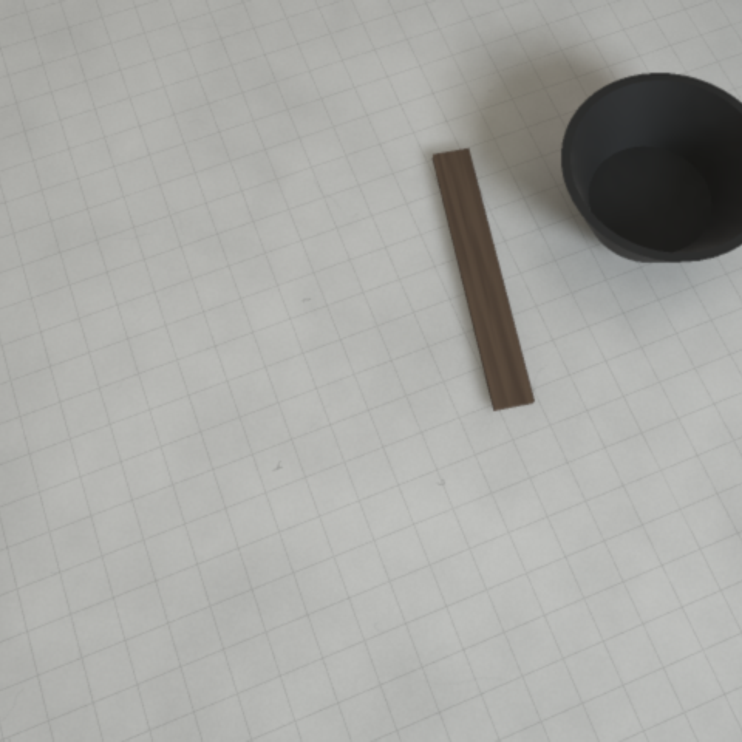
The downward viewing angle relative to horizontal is 72 deg.
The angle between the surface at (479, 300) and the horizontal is 0 deg.
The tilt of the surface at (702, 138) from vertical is 25 deg.
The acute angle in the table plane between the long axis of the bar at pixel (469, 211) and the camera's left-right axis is 79 deg.
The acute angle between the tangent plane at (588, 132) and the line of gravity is 25 deg.
